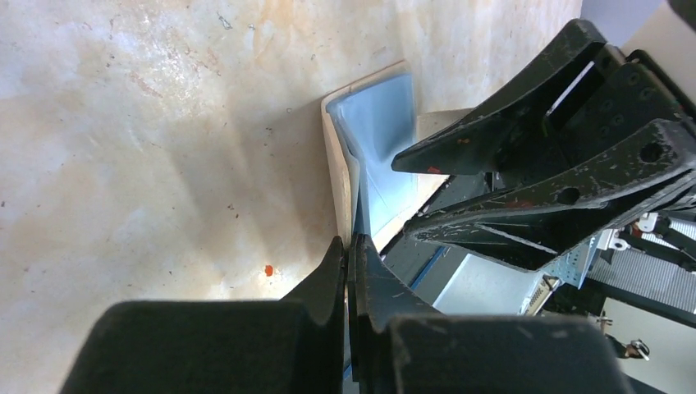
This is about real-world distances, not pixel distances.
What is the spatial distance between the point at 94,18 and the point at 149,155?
1.75 inches

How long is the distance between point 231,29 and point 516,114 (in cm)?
14.9

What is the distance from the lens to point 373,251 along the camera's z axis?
0.417 ft

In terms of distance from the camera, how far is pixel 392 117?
0.221m

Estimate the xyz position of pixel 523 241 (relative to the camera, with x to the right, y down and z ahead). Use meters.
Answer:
(0.091, 0.024, 0.190)

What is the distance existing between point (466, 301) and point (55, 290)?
428 millimetres

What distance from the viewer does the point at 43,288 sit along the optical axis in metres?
0.113

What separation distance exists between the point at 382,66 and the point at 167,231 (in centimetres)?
14.9

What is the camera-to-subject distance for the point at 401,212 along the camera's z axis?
26.9cm

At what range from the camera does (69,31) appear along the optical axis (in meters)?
0.102

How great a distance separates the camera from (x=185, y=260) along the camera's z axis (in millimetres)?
149

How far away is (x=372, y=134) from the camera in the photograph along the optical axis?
20.9cm

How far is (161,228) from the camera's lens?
137 mm

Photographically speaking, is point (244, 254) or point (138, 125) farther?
point (244, 254)

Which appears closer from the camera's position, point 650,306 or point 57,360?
point 57,360

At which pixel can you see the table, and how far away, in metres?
(124,123), 0.118 metres

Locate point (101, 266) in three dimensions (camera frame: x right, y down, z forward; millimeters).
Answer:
(-89, 25, 124)

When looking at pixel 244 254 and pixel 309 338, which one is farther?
pixel 244 254
